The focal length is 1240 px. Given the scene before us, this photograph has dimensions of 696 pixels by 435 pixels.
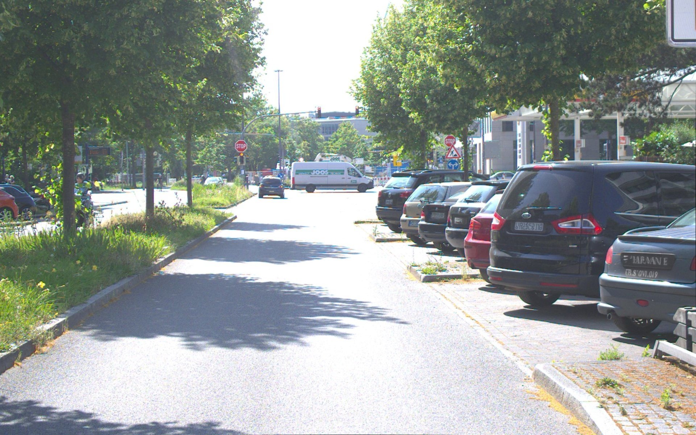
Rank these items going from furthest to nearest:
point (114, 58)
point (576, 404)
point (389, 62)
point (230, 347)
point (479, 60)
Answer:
point (389, 62) → point (479, 60) → point (114, 58) → point (230, 347) → point (576, 404)

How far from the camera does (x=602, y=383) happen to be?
27.4 ft

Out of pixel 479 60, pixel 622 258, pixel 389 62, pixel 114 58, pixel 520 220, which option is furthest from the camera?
pixel 389 62

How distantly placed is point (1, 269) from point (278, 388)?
668 centimetres

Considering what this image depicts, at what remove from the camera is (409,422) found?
24.6 ft

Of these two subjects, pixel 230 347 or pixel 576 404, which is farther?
pixel 230 347

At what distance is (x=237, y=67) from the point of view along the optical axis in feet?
99.1

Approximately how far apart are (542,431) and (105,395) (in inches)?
116

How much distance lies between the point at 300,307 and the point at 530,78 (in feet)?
22.6

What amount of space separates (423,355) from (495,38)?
34.3 feet

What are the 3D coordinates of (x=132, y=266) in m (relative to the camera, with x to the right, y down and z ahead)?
(-2.86, 0.72, 16.70)

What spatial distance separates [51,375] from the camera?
9.17 m

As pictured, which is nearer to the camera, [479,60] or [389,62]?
[479,60]

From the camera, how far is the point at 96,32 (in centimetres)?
1870

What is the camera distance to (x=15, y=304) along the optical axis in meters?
11.1

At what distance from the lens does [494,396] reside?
335 inches

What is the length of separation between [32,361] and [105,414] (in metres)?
2.28

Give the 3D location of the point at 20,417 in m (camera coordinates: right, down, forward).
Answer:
(-1.98, 1.24, 7.57)

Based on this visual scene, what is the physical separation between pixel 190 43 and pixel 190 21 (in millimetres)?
958

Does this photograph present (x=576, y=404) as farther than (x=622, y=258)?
No

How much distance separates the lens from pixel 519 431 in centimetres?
733

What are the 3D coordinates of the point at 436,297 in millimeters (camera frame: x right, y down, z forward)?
(1111, 1025, 15191)

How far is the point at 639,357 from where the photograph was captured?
959 centimetres
